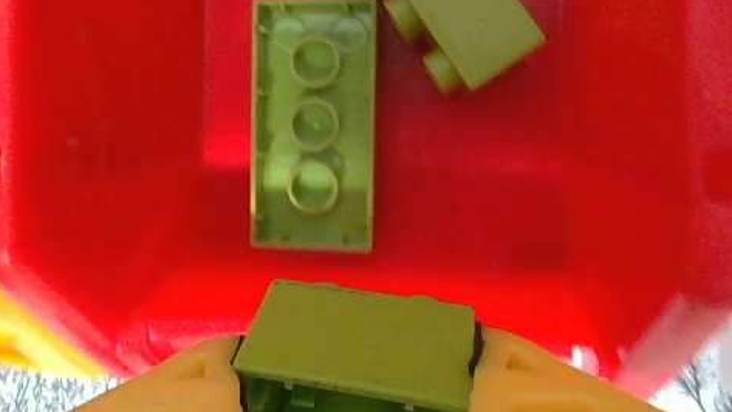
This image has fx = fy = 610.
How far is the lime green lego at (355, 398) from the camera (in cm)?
7.5
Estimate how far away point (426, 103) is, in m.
0.161
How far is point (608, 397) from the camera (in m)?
0.070
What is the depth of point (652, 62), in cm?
9.6
